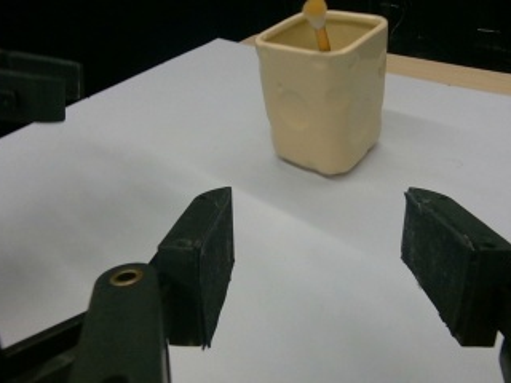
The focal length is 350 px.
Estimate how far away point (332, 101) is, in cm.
24.3
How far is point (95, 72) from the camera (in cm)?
110.3
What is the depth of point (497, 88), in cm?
42.0
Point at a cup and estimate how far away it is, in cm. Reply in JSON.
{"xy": [321, 85], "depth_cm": 23.7}
